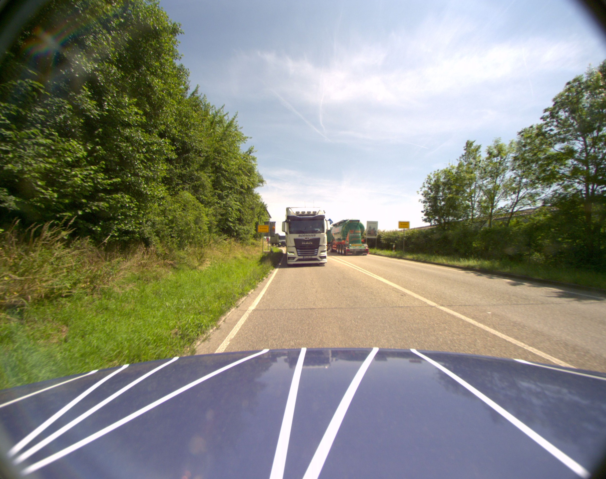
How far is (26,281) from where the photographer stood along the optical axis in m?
3.57

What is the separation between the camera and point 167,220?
821cm

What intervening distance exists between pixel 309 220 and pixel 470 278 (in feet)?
29.0

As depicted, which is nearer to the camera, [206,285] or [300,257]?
[206,285]

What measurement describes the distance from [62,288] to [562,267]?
16656mm

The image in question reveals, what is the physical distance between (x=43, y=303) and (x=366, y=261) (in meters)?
16.5

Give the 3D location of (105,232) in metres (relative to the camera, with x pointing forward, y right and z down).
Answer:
(5.54, -5.19, -0.24)

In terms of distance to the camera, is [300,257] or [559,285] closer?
[559,285]

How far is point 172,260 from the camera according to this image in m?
7.74

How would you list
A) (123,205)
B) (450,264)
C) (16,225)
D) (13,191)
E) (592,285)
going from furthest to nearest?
(450,264), (592,285), (123,205), (16,225), (13,191)

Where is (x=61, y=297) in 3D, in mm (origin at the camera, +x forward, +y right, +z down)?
(3904, -4460, 1018)

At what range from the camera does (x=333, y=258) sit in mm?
20993

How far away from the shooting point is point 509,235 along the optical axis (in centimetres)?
1200

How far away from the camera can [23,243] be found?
4.21m

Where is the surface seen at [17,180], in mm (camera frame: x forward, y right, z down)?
(3755, -5063, -1088)

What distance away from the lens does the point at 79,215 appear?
15.9 ft

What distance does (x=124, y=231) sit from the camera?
583 cm

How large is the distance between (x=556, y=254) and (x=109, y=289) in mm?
17124

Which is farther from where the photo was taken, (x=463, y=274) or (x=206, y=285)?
(x=463, y=274)

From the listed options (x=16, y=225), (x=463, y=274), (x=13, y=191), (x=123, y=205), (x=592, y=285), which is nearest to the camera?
(x=13, y=191)

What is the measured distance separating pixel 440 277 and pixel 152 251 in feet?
37.2

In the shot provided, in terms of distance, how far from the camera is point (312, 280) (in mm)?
9205

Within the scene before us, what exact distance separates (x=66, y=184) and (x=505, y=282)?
13208 millimetres
